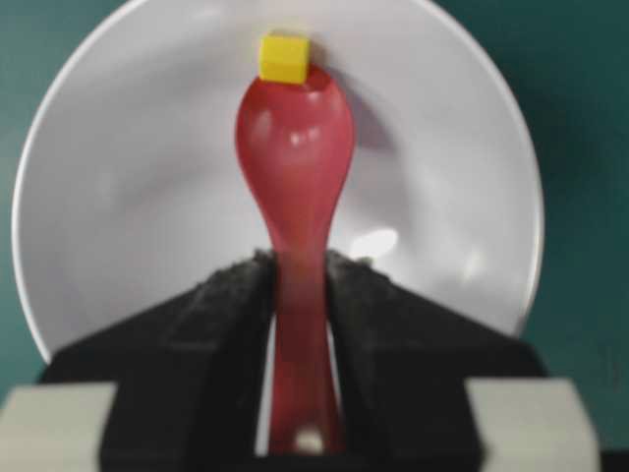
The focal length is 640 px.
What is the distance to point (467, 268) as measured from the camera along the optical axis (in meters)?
0.205

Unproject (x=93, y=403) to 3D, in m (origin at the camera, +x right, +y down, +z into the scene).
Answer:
(-0.025, 0.018, 0.075)

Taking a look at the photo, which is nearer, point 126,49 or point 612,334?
point 126,49

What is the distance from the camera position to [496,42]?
0.243 m

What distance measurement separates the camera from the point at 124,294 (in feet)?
0.699

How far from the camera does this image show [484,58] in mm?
179

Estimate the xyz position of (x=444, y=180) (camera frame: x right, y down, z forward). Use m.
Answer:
(0.044, -0.021, 0.211)

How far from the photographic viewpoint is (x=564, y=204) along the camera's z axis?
23.9 cm

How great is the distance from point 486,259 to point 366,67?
73 mm

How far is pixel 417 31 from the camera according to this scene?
0.187 meters

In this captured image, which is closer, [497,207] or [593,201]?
[497,207]

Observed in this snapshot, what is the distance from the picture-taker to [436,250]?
0.216m

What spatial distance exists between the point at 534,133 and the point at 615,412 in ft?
0.353

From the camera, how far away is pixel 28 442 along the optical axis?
0.069 metres

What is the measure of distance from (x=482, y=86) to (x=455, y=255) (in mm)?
56

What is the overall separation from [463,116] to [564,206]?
6.9 centimetres

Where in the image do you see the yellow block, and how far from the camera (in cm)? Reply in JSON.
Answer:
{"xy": [283, 58], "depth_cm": 18.9}
